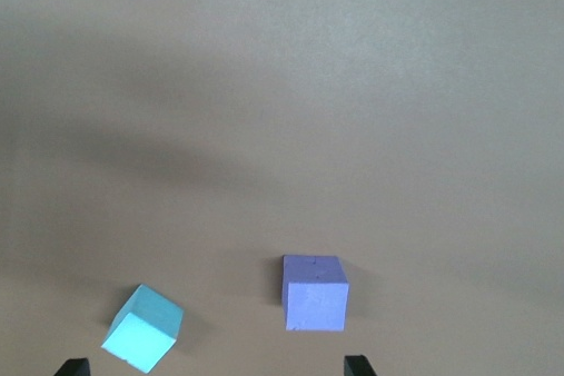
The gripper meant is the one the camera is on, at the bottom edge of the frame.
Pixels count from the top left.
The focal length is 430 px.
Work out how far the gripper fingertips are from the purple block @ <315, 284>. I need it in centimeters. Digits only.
28.8
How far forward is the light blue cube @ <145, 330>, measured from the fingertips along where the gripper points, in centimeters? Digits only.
29.0
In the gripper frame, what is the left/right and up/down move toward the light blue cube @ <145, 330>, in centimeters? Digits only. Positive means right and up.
(-9.7, -11.0)
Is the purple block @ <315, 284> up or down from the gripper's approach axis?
down
